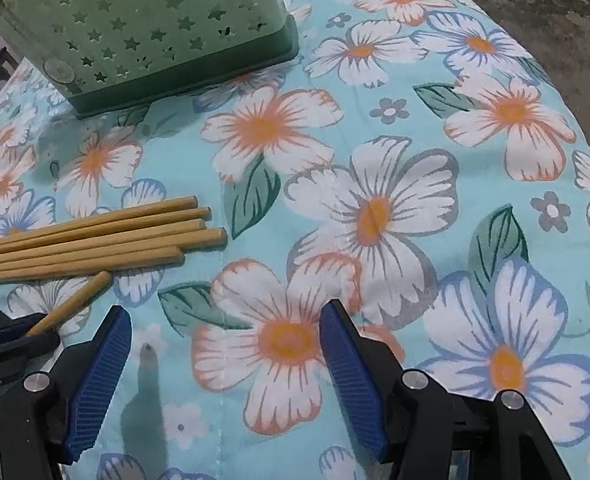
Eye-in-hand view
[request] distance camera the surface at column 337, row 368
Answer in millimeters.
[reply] 101 millimeters
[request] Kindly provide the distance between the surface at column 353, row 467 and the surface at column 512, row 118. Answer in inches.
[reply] 6 inches
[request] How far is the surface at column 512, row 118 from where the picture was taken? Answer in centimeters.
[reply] 14 centimeters
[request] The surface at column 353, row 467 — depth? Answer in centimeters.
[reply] 9 centimeters
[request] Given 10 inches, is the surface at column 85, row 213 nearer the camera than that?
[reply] yes
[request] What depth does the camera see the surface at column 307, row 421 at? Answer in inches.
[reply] 4 inches
